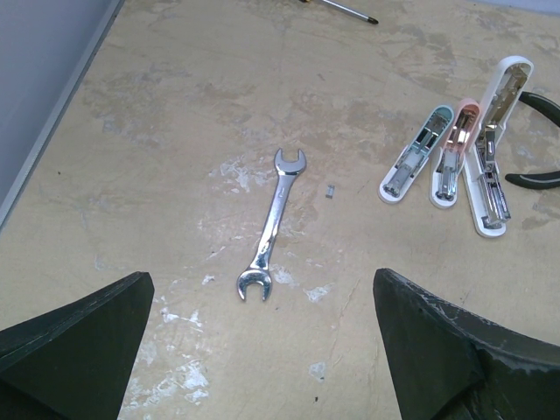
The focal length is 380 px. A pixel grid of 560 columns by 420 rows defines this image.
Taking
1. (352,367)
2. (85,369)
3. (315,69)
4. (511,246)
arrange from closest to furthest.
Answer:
1. (85,369)
2. (352,367)
3. (511,246)
4. (315,69)

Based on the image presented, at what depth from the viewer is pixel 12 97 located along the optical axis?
0.418 metres

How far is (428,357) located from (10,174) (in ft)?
1.605

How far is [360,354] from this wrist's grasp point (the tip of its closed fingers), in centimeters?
23.6

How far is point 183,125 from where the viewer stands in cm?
43.3

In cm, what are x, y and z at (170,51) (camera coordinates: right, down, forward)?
(-13.9, -20.1, 47.6)

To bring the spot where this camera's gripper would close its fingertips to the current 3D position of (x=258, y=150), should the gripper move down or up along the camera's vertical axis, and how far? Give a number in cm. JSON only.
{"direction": "up", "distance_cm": 9.2}

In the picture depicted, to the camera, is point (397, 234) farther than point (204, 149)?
No

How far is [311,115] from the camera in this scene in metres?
0.443

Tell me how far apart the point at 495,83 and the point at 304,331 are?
11.64 inches

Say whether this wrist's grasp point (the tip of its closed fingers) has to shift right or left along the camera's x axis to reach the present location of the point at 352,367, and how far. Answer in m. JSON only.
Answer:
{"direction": "right", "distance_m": 0.072}

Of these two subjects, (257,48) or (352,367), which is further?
(257,48)

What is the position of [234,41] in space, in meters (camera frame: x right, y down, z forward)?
(-0.058, -0.217, 0.485)

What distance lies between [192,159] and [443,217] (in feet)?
0.911

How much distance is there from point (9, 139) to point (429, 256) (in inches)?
18.82

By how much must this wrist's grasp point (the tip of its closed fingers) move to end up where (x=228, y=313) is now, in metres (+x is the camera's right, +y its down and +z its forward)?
(-0.042, 0.071, 0.206)

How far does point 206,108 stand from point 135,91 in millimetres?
90

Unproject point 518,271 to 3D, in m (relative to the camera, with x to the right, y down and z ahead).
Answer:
(0.243, 0.063, 0.377)

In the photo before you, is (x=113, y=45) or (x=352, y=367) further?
(x=113, y=45)

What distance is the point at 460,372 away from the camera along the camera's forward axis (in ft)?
0.253

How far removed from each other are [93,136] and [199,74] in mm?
145

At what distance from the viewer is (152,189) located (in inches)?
15.78

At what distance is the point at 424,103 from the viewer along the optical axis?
1.494 feet

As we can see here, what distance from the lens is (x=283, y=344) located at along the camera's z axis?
1.129 ft

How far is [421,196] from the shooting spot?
0.407 m

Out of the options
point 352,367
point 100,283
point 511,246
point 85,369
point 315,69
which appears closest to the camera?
point 85,369

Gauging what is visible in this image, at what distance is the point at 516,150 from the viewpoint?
0.434 metres
